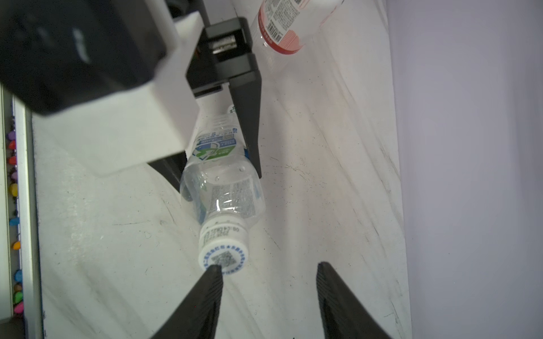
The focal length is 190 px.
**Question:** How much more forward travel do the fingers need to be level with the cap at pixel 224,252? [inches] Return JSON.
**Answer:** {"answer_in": 0.6}

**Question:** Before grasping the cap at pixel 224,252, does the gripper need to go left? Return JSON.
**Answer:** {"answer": true}

